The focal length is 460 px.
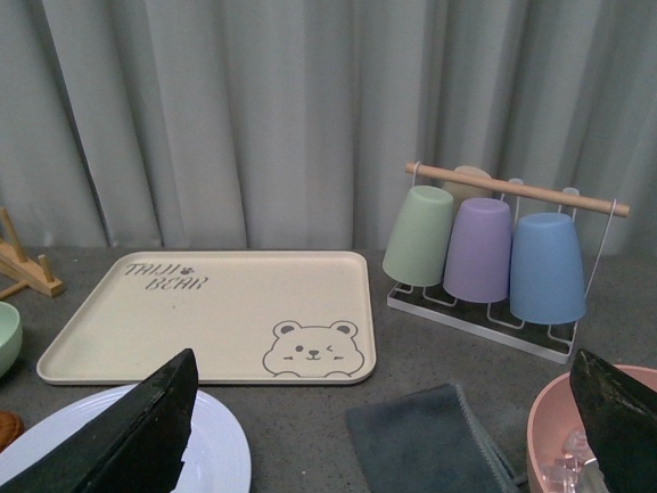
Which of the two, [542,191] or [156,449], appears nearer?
[156,449]

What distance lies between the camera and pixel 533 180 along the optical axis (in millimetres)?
713

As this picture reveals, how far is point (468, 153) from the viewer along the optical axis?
0.70 m

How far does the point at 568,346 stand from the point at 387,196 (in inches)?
13.53

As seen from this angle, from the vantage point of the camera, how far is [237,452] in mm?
386

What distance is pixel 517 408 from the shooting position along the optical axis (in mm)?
462

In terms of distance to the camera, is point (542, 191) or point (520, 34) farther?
point (520, 34)

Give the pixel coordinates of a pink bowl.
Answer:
[553, 424]

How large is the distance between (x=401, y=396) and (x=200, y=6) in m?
0.54

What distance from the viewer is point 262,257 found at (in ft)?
2.43

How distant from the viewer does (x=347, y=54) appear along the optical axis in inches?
24.82

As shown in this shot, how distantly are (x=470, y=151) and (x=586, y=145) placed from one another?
0.626 feet

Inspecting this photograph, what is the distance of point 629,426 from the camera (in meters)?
0.08

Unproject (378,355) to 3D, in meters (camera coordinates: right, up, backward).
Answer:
(0.060, -0.131, -0.538)

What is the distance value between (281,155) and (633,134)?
520mm

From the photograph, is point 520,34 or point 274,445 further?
point 520,34

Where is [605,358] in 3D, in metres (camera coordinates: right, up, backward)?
(0.330, -0.133, -0.527)

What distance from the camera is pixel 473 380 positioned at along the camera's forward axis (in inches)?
19.62
